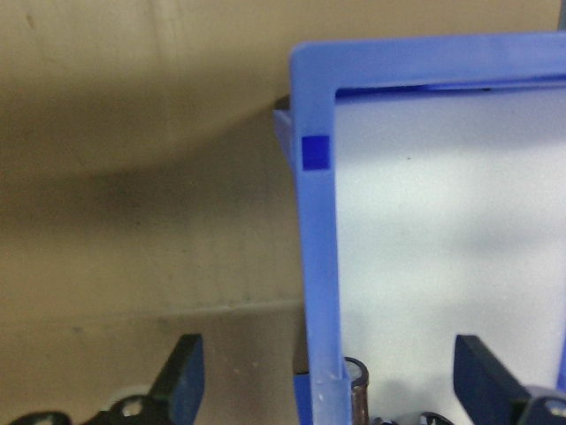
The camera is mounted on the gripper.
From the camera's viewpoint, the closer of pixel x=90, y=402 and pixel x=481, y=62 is pixel x=481, y=62.
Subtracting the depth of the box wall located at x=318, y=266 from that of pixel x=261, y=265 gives 14cm.
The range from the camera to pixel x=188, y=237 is 26cm.
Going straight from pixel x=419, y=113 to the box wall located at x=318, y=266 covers 16cm.
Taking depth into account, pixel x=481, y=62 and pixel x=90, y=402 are 32cm apart.
